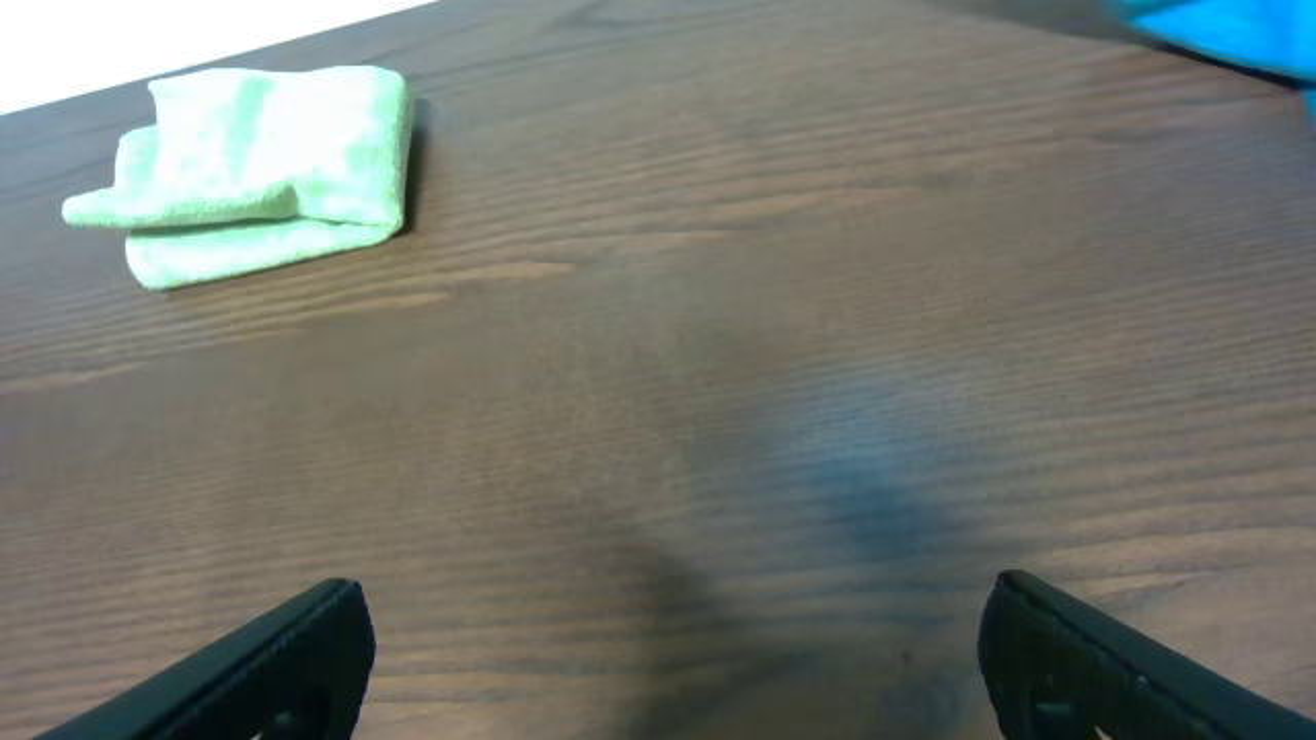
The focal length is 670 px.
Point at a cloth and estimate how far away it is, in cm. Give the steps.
Position in the image: (262, 173)
Opposite edges: (63, 204), (410, 135)
Apparent size = sqrt((410 - 63)^2 + (204 - 135)^2) = 354 px
Actual size: about 18.4 cm
Distance from the camera = focal length * actual size / apparent size = 670 * 18.4 / 354 = 34.8 cm
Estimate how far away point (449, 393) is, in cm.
28.2
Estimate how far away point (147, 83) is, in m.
0.55
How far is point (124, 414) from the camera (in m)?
0.31
